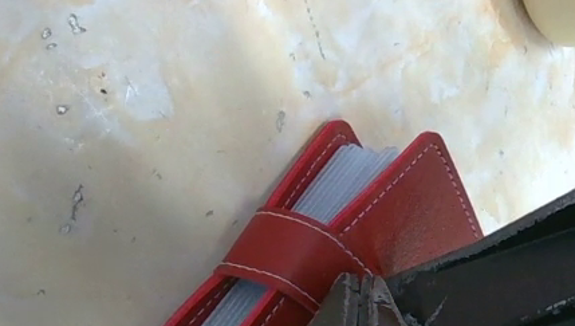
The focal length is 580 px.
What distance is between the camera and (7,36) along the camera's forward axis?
5.06 inches

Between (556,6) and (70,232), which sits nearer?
(70,232)

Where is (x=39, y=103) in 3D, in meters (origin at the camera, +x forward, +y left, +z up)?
(0.132, 0.052, 0.012)

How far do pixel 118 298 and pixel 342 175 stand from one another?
0.227 ft

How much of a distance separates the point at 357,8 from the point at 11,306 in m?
0.130

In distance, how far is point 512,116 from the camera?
0.249 m

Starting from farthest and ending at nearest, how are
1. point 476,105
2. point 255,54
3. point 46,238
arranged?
point 476,105 > point 255,54 > point 46,238

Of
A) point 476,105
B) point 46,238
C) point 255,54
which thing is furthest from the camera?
point 476,105

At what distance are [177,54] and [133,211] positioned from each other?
4.1cm

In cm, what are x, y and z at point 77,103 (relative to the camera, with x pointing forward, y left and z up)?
(13.6, 4.6, 1.3)

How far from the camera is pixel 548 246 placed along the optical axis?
0.428 feet

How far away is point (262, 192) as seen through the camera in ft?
0.545

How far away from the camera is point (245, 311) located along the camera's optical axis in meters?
0.142

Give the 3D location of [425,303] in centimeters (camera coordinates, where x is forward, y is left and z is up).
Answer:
(13.9, -3.4, -3.5)

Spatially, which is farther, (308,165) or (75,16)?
(308,165)

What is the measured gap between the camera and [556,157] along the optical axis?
274 mm

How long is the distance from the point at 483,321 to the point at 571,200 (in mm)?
35

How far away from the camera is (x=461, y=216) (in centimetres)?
17.4

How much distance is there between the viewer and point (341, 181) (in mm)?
167

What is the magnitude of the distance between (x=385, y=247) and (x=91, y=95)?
3.22 inches

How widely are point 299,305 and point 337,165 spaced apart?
4.9 centimetres

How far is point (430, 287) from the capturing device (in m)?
0.140
